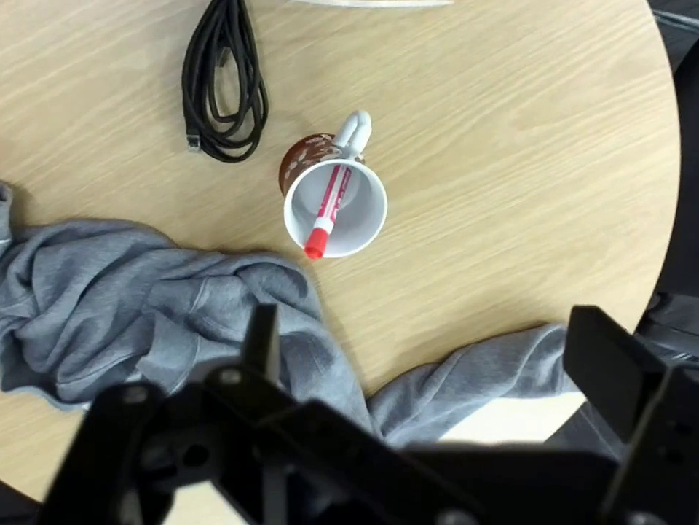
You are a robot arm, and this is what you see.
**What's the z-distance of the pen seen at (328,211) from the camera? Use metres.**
The depth is 0.480 m.

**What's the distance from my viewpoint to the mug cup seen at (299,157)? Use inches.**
Its depth is about 19.4 in.

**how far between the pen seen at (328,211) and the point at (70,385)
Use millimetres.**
The distance is about 290 mm.

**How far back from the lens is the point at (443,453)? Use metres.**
It's about 0.097 m away.

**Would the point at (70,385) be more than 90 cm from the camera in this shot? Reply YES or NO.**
NO

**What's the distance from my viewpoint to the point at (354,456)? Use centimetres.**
Approximately 8.4 cm.

